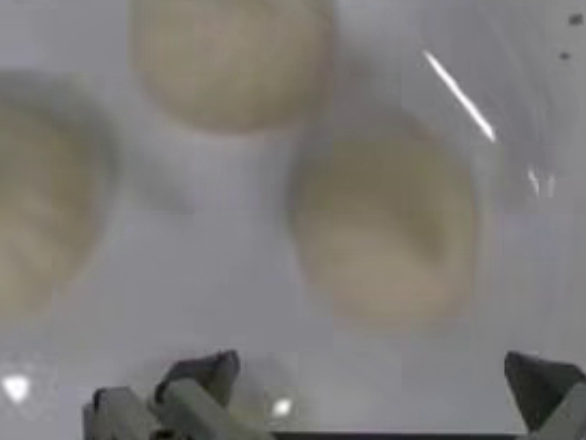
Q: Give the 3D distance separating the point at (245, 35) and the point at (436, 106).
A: About 91 millimeters
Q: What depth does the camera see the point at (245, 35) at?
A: About 299 millimeters
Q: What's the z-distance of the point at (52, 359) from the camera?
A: About 287 millimeters
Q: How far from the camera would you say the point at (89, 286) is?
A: About 290 millimeters
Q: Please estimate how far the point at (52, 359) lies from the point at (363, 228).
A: About 139 millimeters
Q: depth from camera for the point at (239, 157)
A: About 302 millimeters
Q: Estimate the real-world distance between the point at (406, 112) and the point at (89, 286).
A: About 155 millimeters
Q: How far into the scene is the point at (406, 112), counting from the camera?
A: About 313 millimeters
